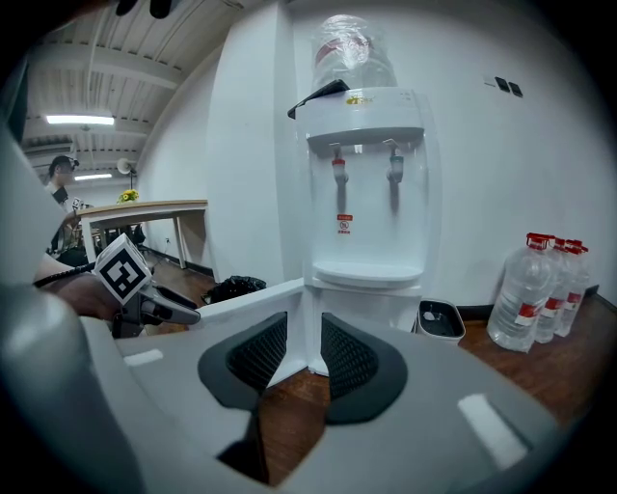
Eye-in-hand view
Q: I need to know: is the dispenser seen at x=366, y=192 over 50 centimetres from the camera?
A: No.
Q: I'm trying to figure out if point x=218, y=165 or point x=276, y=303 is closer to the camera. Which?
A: Point x=276, y=303.
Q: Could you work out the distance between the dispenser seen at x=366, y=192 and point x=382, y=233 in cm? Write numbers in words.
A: Nine centimetres.
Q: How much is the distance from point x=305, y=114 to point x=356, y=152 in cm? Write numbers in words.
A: Fourteen centimetres.
